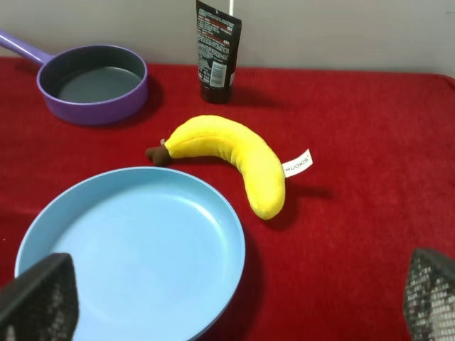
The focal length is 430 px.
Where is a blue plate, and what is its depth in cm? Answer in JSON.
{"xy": [153, 239], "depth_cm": 44.8}
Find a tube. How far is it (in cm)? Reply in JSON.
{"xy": [218, 28], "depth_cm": 54.7}
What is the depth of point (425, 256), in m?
0.12
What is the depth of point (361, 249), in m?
0.46
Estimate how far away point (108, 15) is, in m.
0.63
